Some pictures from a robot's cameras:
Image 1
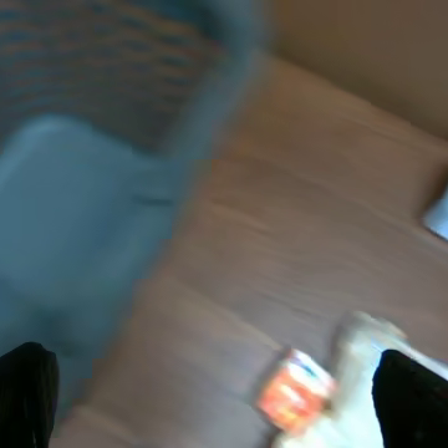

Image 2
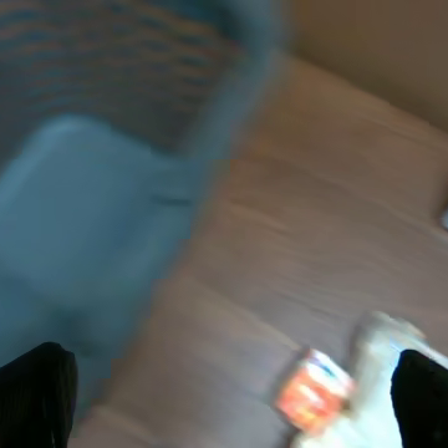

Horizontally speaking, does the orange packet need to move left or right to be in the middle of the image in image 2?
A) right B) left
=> B
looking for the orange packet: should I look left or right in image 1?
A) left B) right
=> B
